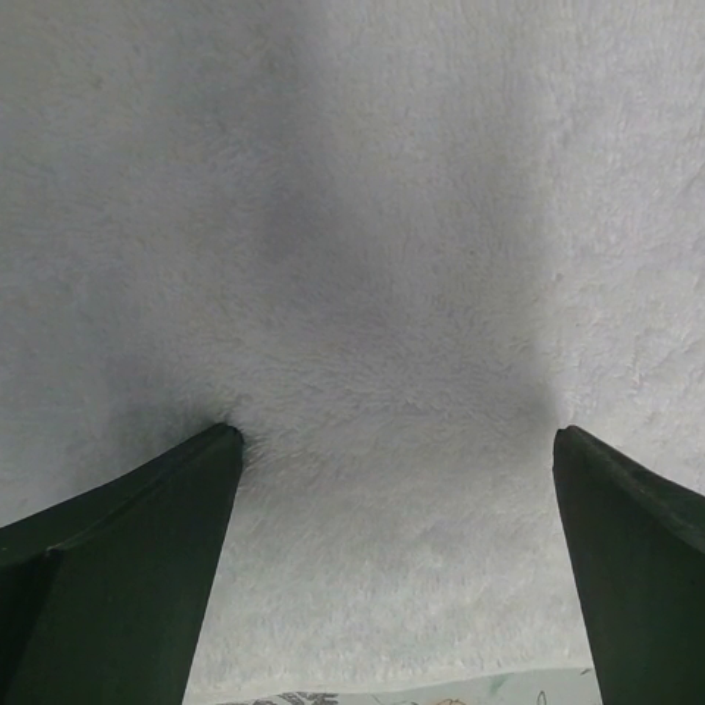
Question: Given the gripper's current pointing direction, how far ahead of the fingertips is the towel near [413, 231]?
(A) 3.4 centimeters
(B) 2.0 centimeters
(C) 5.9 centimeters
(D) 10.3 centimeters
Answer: A

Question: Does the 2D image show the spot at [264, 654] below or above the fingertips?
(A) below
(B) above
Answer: A

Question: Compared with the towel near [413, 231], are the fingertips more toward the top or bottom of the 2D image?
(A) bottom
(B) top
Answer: A

